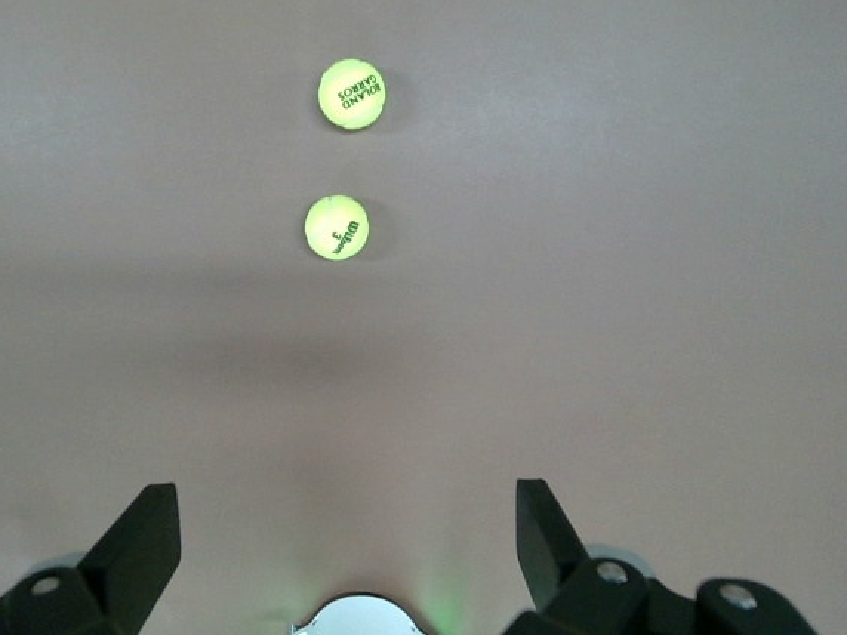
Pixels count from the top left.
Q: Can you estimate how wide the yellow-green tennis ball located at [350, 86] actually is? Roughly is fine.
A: roughly 7 centimetres
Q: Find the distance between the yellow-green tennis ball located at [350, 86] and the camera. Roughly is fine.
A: Around 56 centimetres.
